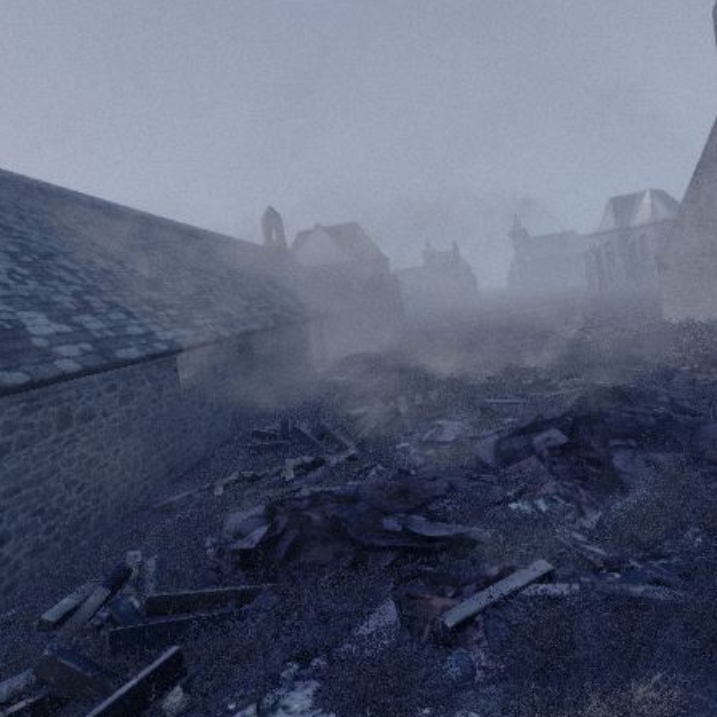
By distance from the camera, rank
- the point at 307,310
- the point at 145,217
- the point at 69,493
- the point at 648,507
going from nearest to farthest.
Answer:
the point at 648,507, the point at 69,493, the point at 145,217, the point at 307,310

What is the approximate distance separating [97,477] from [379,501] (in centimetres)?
503

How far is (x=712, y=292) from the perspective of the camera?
2160 centimetres

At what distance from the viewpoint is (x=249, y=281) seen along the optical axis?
25456mm

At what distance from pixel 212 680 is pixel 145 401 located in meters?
7.29

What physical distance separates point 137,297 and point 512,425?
9713 mm

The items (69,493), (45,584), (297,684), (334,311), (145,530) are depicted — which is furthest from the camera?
(334,311)

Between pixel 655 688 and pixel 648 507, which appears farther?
pixel 648 507

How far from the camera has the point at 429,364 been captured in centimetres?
2056

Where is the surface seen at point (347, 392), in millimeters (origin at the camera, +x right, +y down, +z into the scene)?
(-397, 1125, 17926)

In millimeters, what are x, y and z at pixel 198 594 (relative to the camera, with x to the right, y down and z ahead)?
(-1680, 2448, 5516)

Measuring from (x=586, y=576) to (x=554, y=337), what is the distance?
777 inches

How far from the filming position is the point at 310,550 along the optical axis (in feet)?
20.0

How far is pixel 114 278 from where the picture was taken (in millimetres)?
13402

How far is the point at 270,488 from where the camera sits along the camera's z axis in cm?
884

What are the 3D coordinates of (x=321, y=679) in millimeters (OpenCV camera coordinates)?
(-298, 2556, 4273)

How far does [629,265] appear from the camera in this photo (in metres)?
66.6

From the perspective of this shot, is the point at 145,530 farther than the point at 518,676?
Yes

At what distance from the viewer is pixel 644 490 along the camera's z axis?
6801 millimetres

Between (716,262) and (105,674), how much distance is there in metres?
24.6

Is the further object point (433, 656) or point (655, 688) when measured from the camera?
point (433, 656)

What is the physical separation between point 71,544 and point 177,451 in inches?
145

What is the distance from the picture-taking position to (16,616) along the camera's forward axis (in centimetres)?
589
